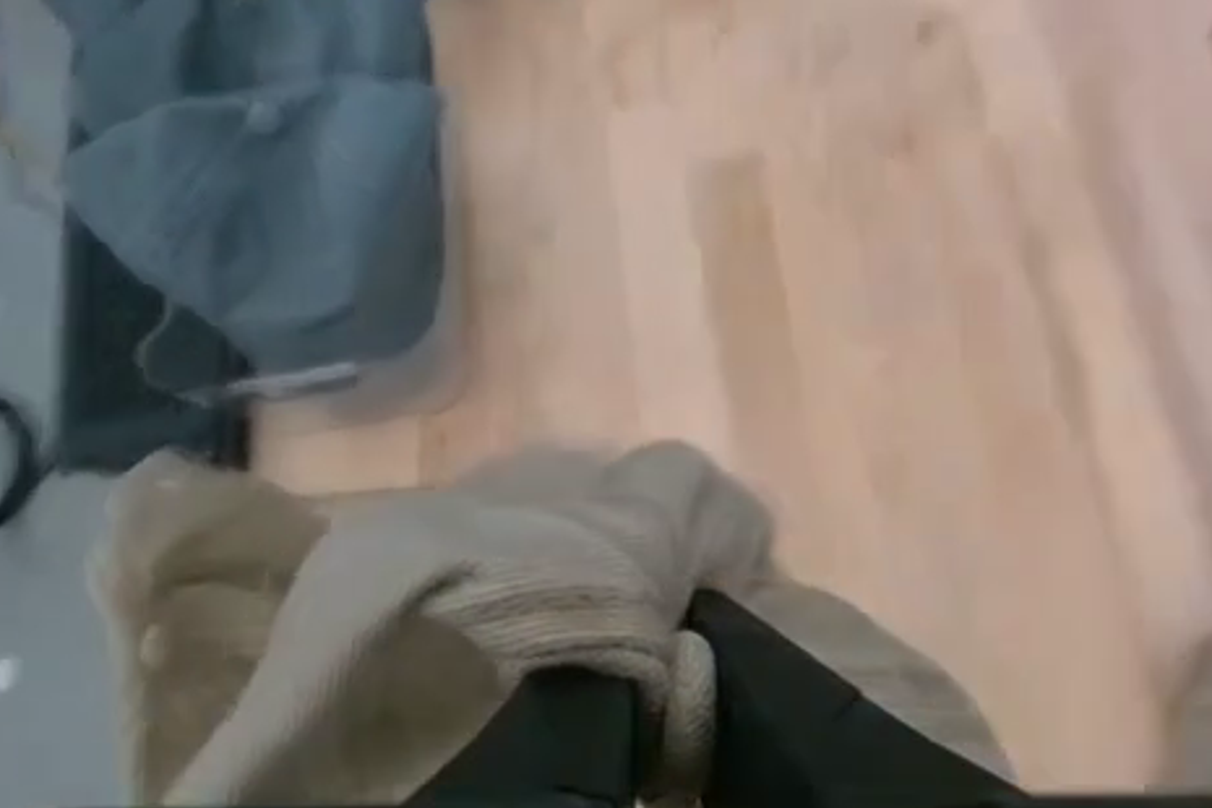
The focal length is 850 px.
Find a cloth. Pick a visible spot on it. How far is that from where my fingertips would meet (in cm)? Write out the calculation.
Where the fingertips would meet: pixel (645, 618), depth ≈ 11.0 cm
Cloth: pixel (251, 173), depth ≈ 42.5 cm
Ahead = object depth − fingertip depth = 42.5 − 11.0 = 31.5 cm
Right of the fingertips ≈ -17.0 cm
Down from the fingertips ≈ -16.9 cm
Total distance = √(ahead² + right² + down²) = √(31.5² + (-17.0)² + (-16.9)²) = 39.6 cm
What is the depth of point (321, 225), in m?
0.42
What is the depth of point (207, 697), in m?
0.31
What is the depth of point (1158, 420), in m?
0.45
